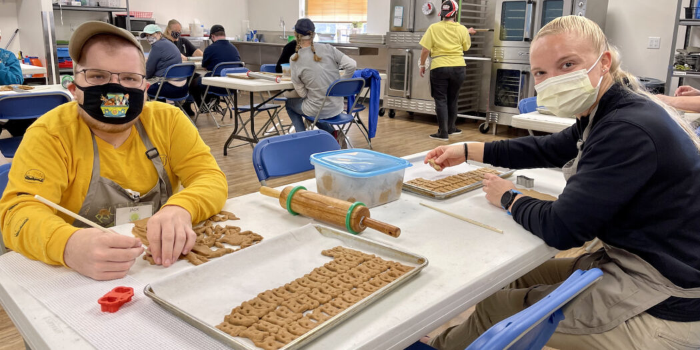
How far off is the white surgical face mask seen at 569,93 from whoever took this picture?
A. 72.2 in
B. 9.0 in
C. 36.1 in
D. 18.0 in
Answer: A
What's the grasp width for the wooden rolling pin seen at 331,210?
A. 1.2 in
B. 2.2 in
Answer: B
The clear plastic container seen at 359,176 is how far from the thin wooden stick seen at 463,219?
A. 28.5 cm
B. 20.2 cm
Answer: A
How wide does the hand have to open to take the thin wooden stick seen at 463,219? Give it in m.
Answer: 0.007 m
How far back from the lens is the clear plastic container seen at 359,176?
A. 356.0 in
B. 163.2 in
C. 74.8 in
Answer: C
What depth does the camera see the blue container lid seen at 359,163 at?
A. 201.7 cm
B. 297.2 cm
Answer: A
